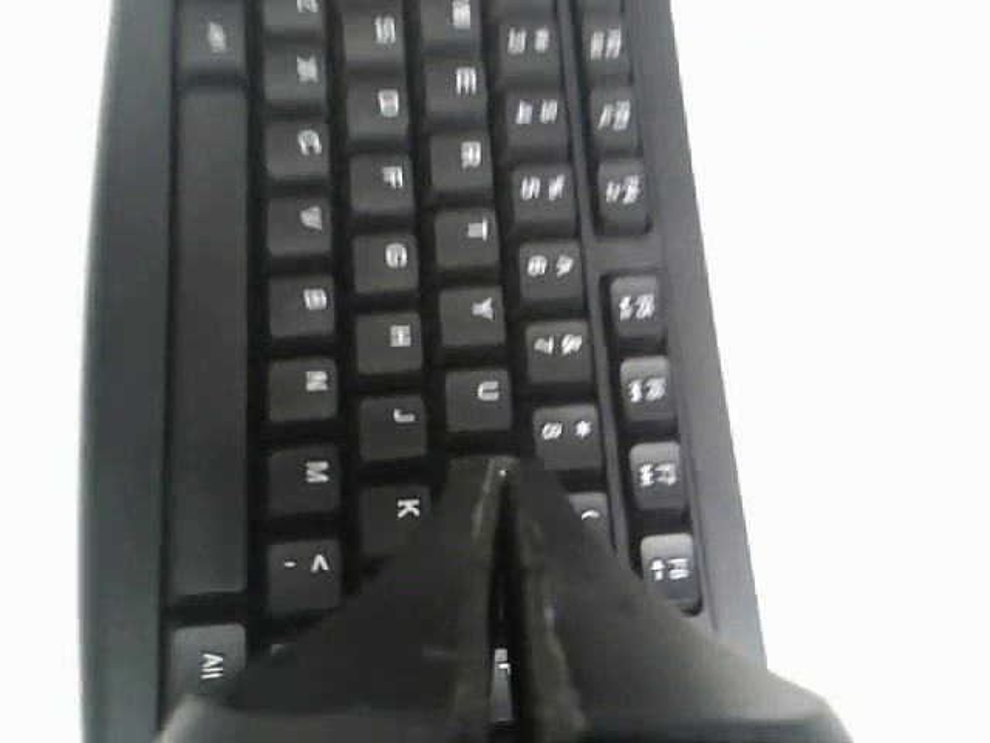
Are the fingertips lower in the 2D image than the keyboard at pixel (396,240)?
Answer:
yes
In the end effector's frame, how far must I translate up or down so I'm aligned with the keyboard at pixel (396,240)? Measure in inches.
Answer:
up: 1.3
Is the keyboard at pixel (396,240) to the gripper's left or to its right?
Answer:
left
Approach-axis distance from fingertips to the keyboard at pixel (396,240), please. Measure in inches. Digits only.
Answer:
2.9
